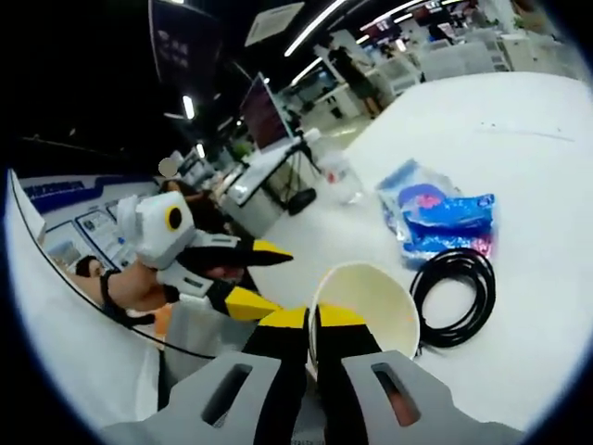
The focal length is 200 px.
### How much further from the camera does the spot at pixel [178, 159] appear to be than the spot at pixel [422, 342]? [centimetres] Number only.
348.0

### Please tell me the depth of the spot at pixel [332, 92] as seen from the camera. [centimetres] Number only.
364.4

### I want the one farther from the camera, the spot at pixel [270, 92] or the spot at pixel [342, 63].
spot at pixel [342, 63]

